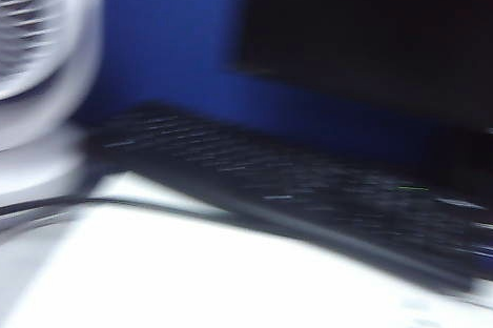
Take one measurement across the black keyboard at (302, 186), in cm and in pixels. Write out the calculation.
Physical size ~ 41.2 cm
Opposite edges: (117, 116), (467, 250)
Apparent size = sqrt((467 - 117)**2 + (250 - 116)**2) = 375 px
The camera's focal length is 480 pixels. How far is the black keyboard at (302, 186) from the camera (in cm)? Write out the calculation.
Distance = focal length * physical size / apparent size = 480 * 41.2 / 375 = 52.7 cm
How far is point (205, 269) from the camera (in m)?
0.41
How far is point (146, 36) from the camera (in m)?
0.61
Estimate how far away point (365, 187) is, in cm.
53.0
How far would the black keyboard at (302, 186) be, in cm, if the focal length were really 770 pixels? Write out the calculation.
Distance = focal length * physical size / apparent size = 770 * 41.2 / 375 = 84.6 cm
